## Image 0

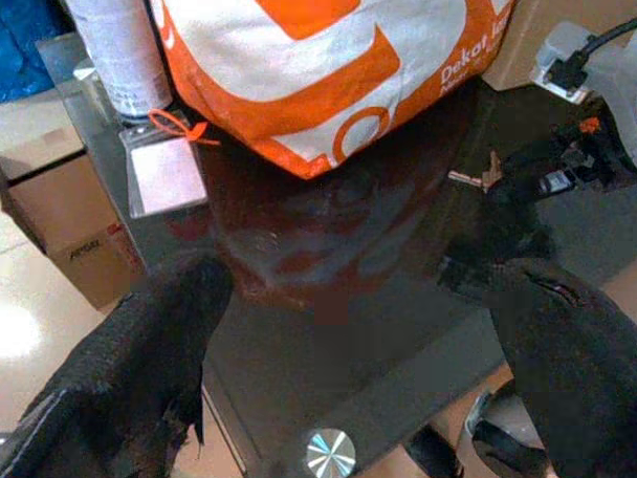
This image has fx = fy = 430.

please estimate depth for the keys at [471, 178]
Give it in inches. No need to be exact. The estimated depth of the keys at [471, 178] from the camera is 15 inches.
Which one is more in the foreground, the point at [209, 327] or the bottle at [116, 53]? Between the point at [209, 327] and the bottle at [116, 53], the one that comes first in depth is the point at [209, 327].
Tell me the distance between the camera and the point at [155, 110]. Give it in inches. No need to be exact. The camera sees the point at [155, 110] at a depth of 15 inches.
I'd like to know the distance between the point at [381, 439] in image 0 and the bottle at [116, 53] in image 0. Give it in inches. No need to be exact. The straight-line distance between the point at [381, 439] in image 0 and the bottle at [116, 53] in image 0 is 14 inches.
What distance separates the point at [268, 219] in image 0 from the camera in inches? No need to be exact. In camera coordinates, the point at [268, 219] in image 0 has a depth of 14 inches.
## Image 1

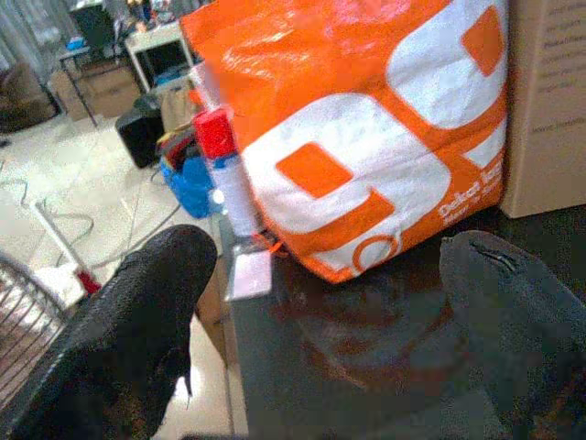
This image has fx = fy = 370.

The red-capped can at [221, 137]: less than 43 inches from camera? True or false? True
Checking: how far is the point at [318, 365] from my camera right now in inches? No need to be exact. Measured from the camera, the point at [318, 365] is 15 inches away.
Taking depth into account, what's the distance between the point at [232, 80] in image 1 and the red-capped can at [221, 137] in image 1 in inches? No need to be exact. Taking depth into account, the point at [232, 80] in image 1 and the red-capped can at [221, 137] in image 1 are 4 inches apart.
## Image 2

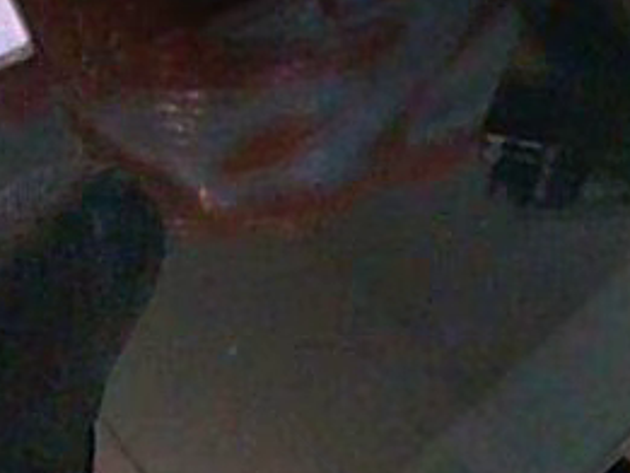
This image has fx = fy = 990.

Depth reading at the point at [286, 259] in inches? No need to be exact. Relative to the camera, the point at [286, 259] sits at a depth of 12 inches.
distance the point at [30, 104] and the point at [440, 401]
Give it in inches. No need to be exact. Straight-line distance, the point at [30, 104] to the point at [440, 401]: 7 inches.
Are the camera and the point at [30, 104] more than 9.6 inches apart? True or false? True
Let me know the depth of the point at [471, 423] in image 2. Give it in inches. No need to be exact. Seen from the camera, the point at [471, 423] in image 2 lies at a depth of 11 inches.
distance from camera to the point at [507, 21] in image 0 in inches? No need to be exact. The point at [507, 21] in image 0 lies at roughly 16 inches from the camera.
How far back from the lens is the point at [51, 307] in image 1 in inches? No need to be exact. The point at [51, 307] in image 1 sits 13 inches from the camera.
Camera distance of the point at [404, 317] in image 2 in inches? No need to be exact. The distance from the camera to the point at [404, 317] in image 2 is 12 inches.
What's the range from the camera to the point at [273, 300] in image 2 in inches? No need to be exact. The point at [273, 300] in image 2 has a depth from the camera of 12 inches.
